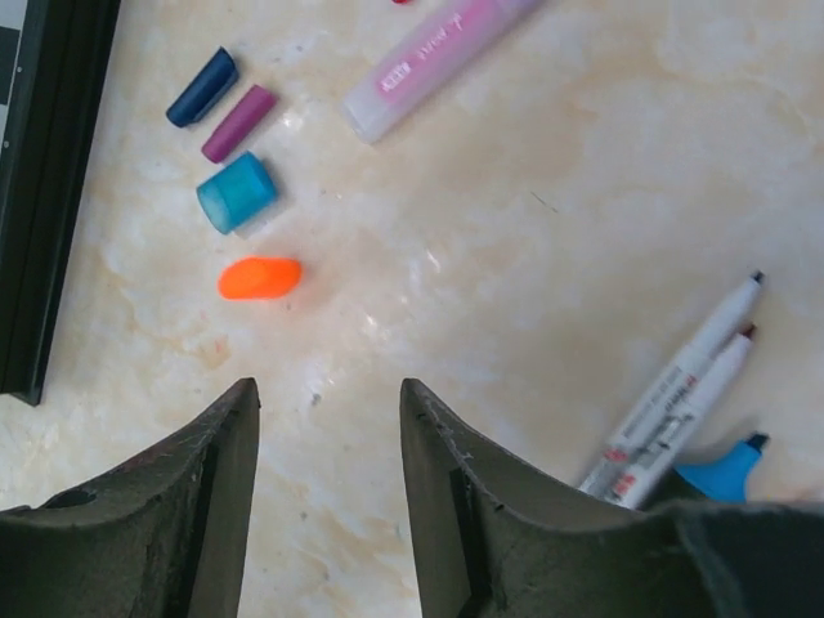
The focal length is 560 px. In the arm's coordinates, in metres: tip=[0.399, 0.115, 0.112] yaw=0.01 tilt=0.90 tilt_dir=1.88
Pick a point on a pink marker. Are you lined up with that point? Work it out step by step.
Pink marker: pixel (468, 25)
Spot straight below the gripper: (410, 357)
Gap right in the image ≈ 0.025 m
Gap up in the image ≈ 0.130 m
Image right, in the arm's axes = (cos(yaw), sin(yaw)) = (cos(0.01), sin(0.01)) = (1.000, 0.010)
Image up, in the arm's axes = (-sin(yaw), cos(yaw)) = (-0.010, 1.000)
Move = gap right × image right + gap up × image up = 0.025 × (1.000, 0.010) + 0.130 × (-0.010, 1.000) = (0.024, 0.130) m
New position = tip + move = (0.399, 0.115) + (0.024, 0.130) = (0.423, 0.245) m
Distance to move = √(0.024² + 0.130²) = 0.132 m
Lined up (within 0.02 m)? 0.132 ≥ 0.02, so no
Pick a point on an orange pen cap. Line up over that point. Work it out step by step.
Orange pen cap: pixel (259, 277)
Spot straight below the gripper: (410, 357)
Gap right in the image ≈ -0.057 m
Gap up in the image ≈ 0.033 m
Image right, in the arm's axes = (cos(yaw), sin(yaw)) = (cos(0.01), sin(0.01)) = (1.000, 0.010)
Image up, in the arm's axes = (-sin(yaw), cos(yaw)) = (-0.010, 1.000)
Move = gap right × image right + gap up × image up = -0.057 × (1.000, 0.010) + 0.033 × (-0.010, 1.000) = (-0.057, 0.032) m
New position = tip + move = (0.399, 0.115) + (-0.057, 0.032) = (0.342, 0.147) m
Distance to move = √((-0.057)² + 0.032²) = 0.065 m
Lined up to begin with (within 0.02 m)? 0.065 ≥ 0.02, so no
